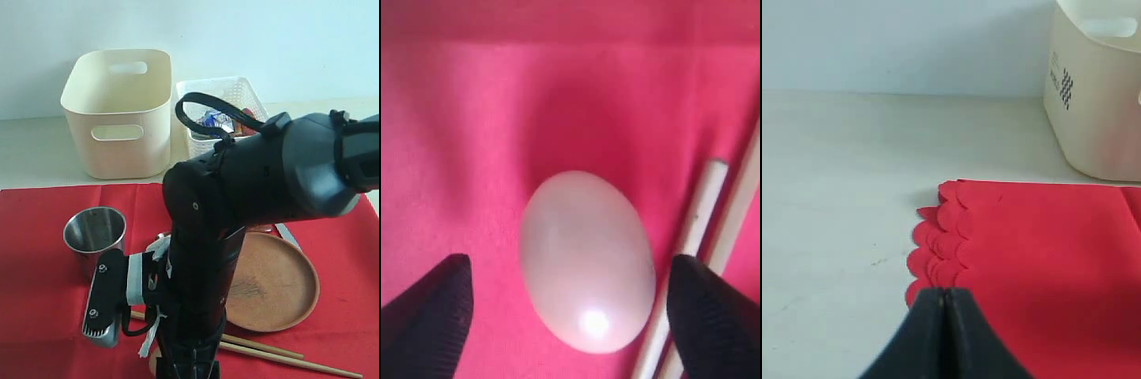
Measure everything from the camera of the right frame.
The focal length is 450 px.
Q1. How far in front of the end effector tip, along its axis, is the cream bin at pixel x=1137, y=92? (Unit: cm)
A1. About 33.2 centimeters

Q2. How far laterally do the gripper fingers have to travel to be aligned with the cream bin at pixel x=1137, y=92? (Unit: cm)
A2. Right 18.0 centimeters

